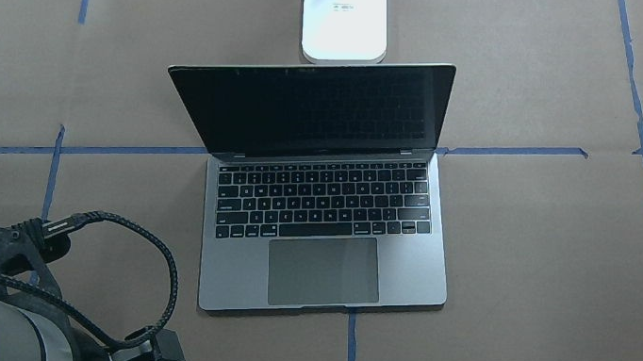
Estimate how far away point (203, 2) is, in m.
0.981
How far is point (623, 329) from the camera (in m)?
0.817
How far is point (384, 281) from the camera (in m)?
0.820
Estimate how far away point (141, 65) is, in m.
0.940
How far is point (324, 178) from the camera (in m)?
0.871
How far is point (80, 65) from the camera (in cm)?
94.2
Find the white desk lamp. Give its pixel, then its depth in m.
(344, 0), 0.960 m
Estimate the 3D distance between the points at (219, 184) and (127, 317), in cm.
20.3
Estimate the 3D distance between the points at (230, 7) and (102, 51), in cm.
19.5
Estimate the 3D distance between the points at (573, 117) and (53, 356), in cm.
75.6
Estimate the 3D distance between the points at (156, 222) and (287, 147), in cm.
19.8
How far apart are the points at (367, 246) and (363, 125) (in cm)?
17.2
